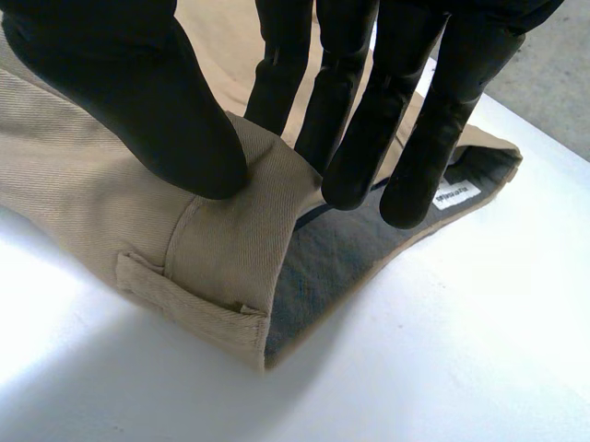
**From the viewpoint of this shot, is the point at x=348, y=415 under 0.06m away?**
No

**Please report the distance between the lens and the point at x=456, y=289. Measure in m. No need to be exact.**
Approx. 0.21m

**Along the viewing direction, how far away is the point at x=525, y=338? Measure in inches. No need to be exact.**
Approx. 8in

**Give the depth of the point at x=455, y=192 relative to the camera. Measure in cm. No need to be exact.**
Approx. 29cm

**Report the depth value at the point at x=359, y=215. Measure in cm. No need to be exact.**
Approx. 21cm

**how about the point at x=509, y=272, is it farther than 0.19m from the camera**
Yes

